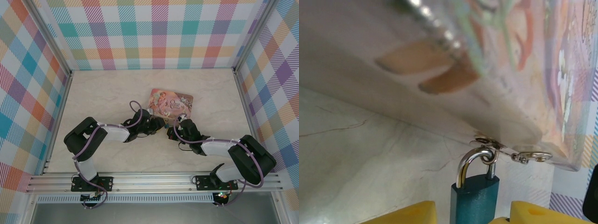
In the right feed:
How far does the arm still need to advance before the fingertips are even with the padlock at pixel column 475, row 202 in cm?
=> 0.7
